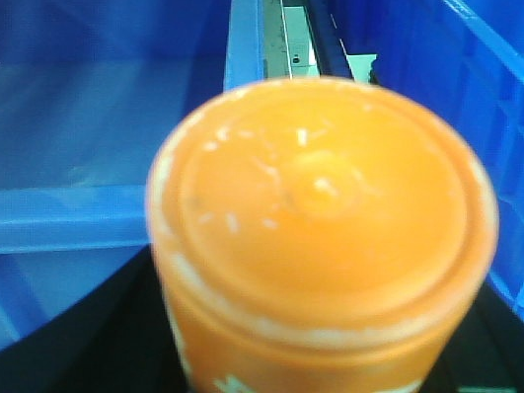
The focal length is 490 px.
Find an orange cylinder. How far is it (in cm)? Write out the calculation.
Pixel: (323, 215)
Opposite edges: (150, 235), (496, 235)
Apparent size = 496 - 150 = 346 px
True size: about 5.2 cm
Depth = focal length * true size / apparent size = 490 * 5.2 / 346 = 7.4 cm
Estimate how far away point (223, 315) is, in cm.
6.7
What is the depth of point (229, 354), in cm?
7.0
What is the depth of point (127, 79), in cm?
55.5
